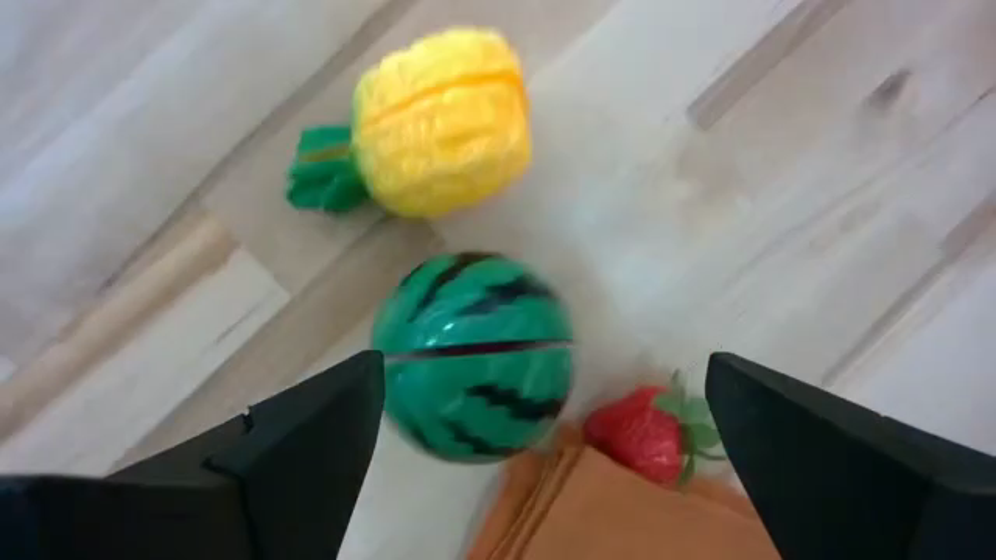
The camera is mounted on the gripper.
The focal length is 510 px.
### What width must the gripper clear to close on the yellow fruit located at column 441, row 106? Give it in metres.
The real width of the yellow fruit located at column 441, row 106 is roughly 0.050 metres.

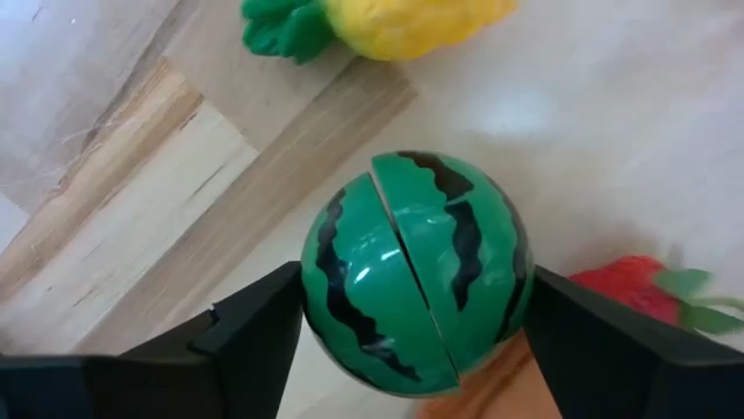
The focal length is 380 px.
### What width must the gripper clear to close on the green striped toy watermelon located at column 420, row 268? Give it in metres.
The real width of the green striped toy watermelon located at column 420, row 268 is roughly 0.055 metres.

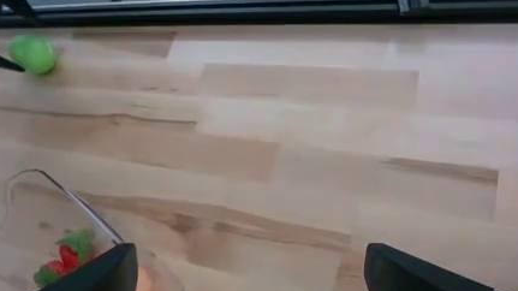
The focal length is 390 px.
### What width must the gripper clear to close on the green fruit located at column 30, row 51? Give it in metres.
The real width of the green fruit located at column 30, row 51 is roughly 0.060 metres.

